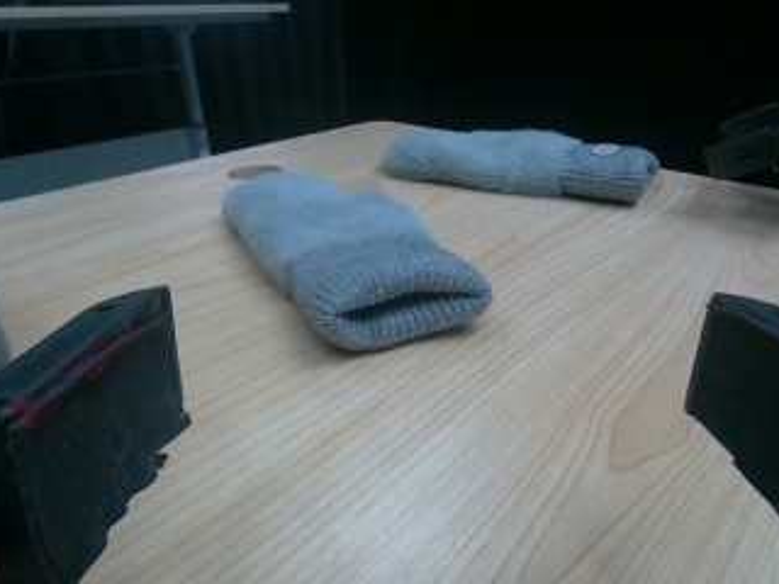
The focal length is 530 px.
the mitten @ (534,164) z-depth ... 406 mm
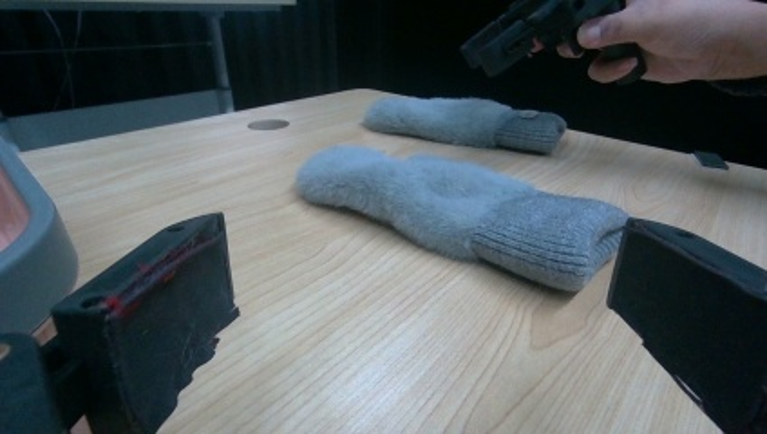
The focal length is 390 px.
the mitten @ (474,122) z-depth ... 412 mm
